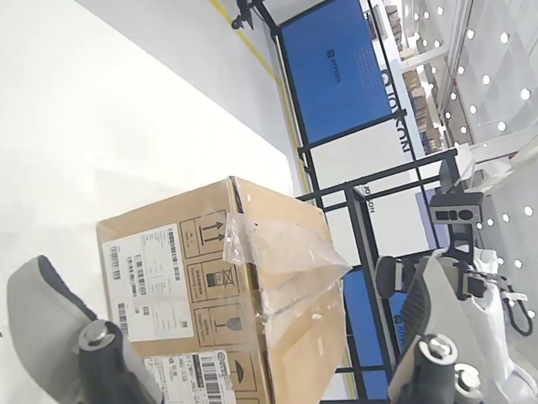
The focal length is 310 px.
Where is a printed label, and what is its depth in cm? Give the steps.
Position in the image: (145, 264)
Opposite edges: (139, 233), (154, 339)
Size in the image = sqrt((154 - 139)^2 + (339 - 233)^2) = 107 px
Real size: about 9.8 cm
Depth = focal length * real size / size in the image = 310 * 9.8 / 107 = 28.4 cm
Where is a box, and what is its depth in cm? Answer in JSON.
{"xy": [222, 285], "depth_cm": 25.3}
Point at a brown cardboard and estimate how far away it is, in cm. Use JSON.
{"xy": [285, 347], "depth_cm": 27.2}
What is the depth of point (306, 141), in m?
3.434
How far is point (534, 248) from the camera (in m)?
4.962
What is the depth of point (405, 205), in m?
3.054
